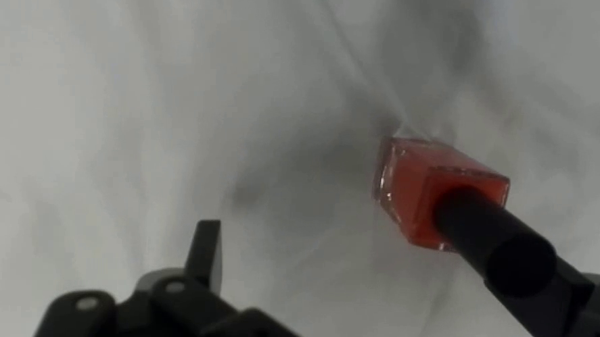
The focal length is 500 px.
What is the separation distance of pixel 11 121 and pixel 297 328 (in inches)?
5.57

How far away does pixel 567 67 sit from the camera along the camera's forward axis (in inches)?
7.60

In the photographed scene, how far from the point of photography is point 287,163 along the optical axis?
7.62 inches

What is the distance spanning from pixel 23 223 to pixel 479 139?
0.18 m

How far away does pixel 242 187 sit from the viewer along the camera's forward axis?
19.4cm

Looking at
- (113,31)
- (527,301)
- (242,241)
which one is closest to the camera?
(527,301)

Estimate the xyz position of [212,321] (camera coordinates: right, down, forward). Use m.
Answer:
(-0.018, 0.031, 0.097)

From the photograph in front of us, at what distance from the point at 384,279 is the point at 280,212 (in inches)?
2.06

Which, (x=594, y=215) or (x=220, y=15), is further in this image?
(x=594, y=215)

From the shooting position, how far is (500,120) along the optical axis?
7.71 inches

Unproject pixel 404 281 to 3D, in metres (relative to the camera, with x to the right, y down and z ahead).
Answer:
(0.043, 0.047, 0.209)

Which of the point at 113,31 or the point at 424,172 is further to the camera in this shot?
the point at 113,31

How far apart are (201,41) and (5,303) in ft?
0.45

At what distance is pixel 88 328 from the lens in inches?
3.78

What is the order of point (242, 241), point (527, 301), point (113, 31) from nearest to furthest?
1. point (527, 301)
2. point (113, 31)
3. point (242, 241)

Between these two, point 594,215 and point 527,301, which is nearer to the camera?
point 527,301

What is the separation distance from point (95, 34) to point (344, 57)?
92mm

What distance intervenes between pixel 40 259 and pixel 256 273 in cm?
8.9

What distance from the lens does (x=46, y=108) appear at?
18.1cm

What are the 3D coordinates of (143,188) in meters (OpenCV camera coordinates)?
(-0.062, 0.008, 0.191)

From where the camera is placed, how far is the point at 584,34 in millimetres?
191

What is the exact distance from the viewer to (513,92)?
194 mm

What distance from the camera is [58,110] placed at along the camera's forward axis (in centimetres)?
18.2
